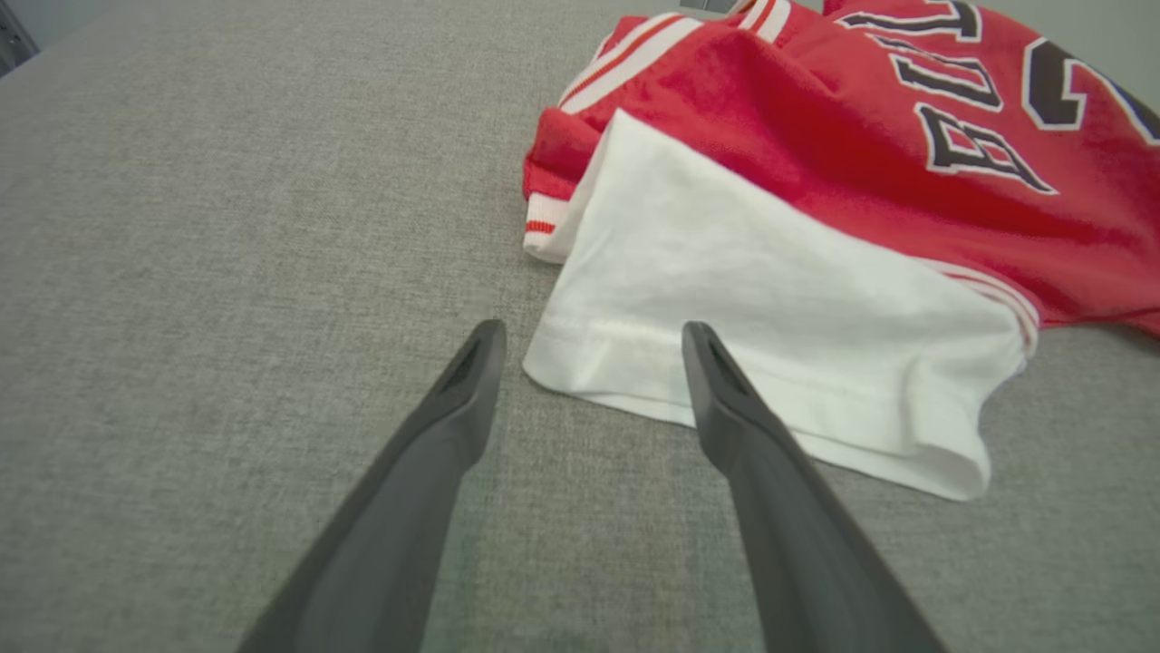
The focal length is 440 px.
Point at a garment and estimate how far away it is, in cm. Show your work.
Location: (875, 350)
Opposite edges: (555, 240), (999, 383)
Span in pixels = sqrt((999 - 555)**2 + (383 - 240)**2) = 466 px
Real span ~ 13.1 cm
Depth = focal length * real span / span in pixels = 440 * 13.1 / 466 = 12.4 cm
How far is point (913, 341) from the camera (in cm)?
12.0
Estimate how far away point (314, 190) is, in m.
0.143
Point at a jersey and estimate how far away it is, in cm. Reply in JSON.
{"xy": [903, 114], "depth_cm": 14.4}
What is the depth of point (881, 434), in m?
0.114
